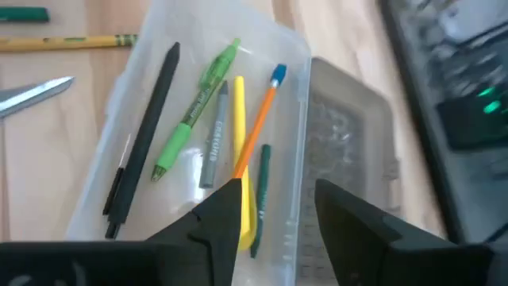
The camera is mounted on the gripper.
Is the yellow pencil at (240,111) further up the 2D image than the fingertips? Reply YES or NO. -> YES.
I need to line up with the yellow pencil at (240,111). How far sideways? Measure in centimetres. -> I need to move sideways to line up with the yellow pencil at (240,111), and the move is 2.2 cm left.
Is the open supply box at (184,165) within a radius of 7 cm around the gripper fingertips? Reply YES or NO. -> NO
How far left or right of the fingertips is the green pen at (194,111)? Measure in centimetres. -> Relative to the jaws, the side-to-side position of the green pen at (194,111) is 5.5 cm left.
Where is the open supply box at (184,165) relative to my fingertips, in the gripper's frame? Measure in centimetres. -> Measured from the fingertips in the gripper frame, the open supply box at (184,165) lies 6.1 cm left, 2.4 cm down and 7.3 cm forward.
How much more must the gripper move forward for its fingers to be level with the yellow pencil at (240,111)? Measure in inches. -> Ignoring sideways offset, the yellow pencil at (240,111) is ahead of the fingertips along the approach axis by 4.2 in.
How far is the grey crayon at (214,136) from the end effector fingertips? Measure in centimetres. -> The separation between the fingertips and the grey crayon at (214,136) measures 10.2 cm.
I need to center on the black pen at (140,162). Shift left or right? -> Compared with the jaws, the black pen at (140,162) is off to the left.
